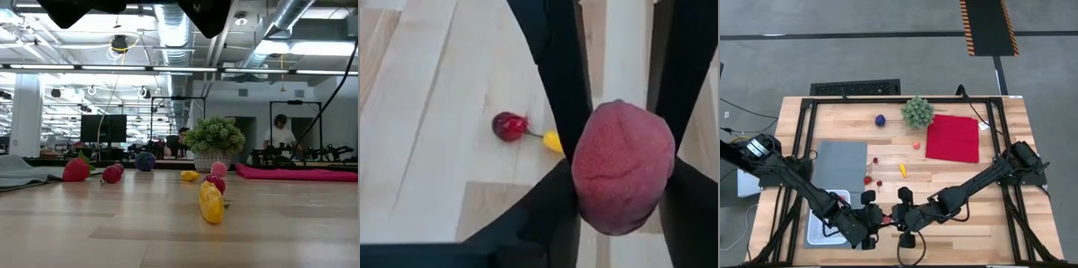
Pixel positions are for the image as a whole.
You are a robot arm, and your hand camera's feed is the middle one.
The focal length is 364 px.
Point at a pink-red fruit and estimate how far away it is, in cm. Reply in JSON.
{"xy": [624, 186], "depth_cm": 8.6}
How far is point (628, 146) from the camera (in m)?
0.088
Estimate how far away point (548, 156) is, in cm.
26.0
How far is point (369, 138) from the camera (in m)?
0.258
